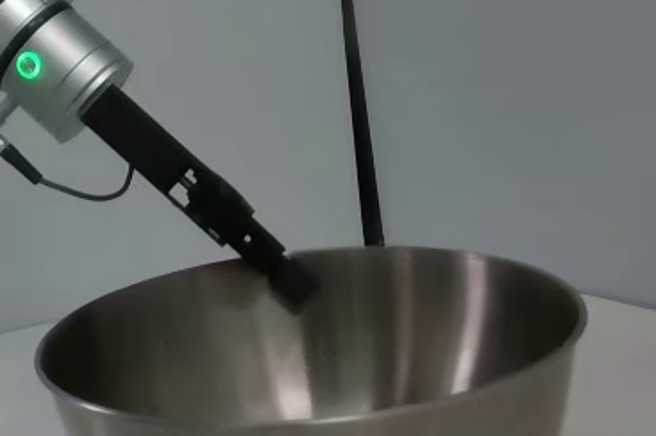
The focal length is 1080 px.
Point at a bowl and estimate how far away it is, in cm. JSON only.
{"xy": [370, 431], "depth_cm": 35.4}
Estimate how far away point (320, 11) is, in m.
0.964
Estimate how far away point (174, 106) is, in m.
0.915
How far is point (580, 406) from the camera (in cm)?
57.2
